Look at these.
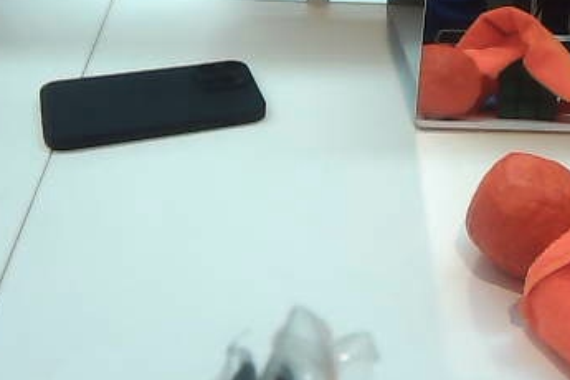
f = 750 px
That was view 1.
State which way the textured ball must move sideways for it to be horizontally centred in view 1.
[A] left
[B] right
A
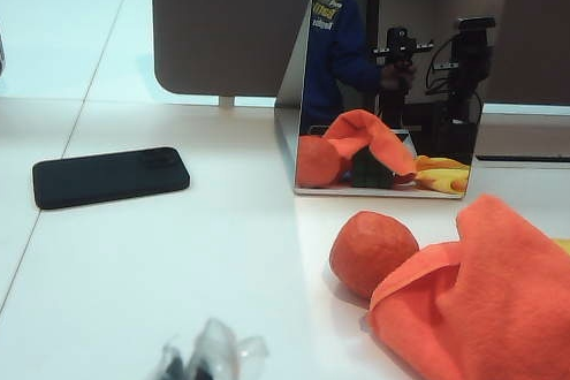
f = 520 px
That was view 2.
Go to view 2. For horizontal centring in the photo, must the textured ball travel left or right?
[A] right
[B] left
B
